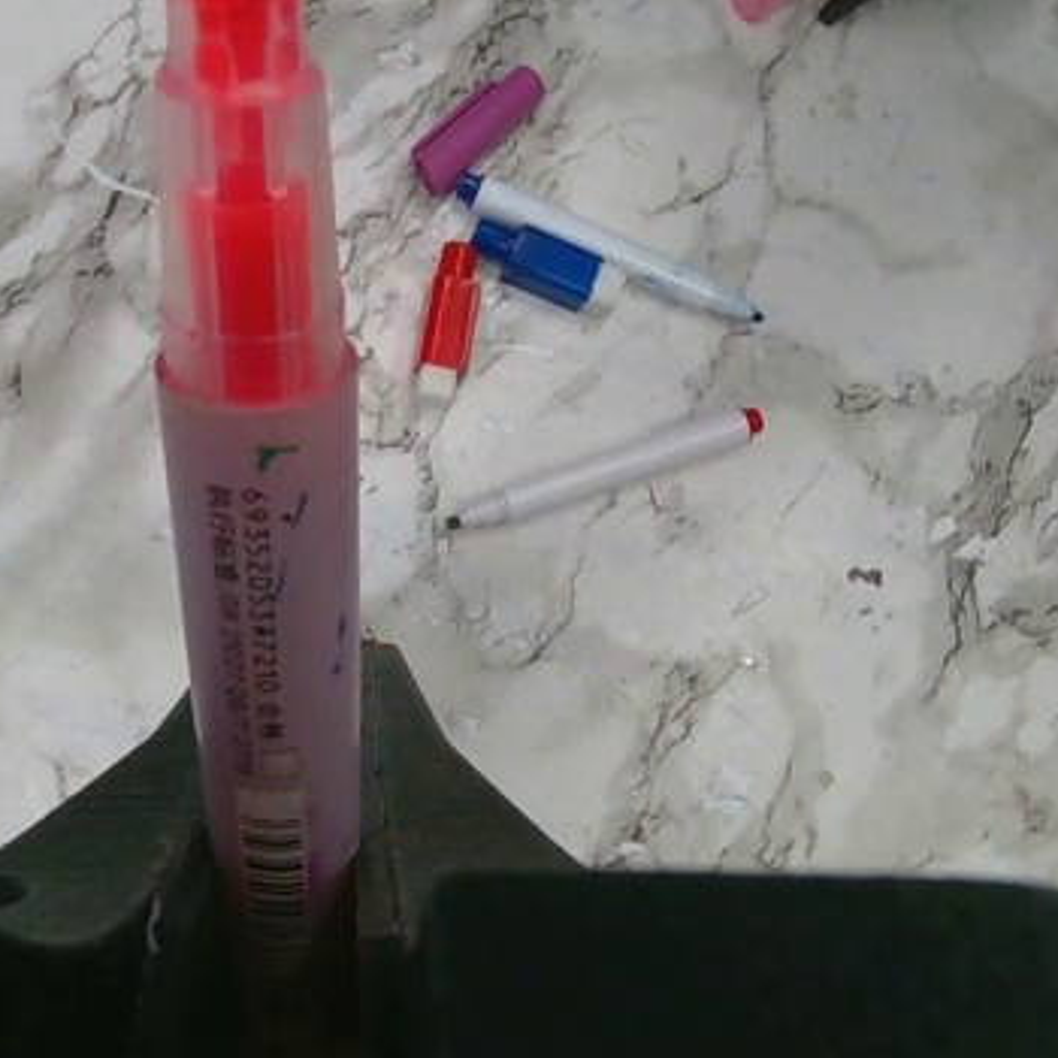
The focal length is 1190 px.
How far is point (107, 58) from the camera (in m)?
0.303
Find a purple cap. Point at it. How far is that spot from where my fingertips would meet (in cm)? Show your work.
Where the fingertips would meet: at (315, 670), depth ≈ 14.9 cm
Purple cap: at (503, 104), depth ≈ 30.5 cm
Ahead = object depth − fingertip depth = 30.5 − 14.9 = 15.6 cm
Right of the fingertips ≈ 4.1 cm
Down from the fingertips ≈ -12.6 cm
Distance = √(ahead² + right² + down²) = √(15.6² + 4.1² + (-12.6)²) = 20.5 cm
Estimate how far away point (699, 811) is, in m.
0.293
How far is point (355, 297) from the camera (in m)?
0.301
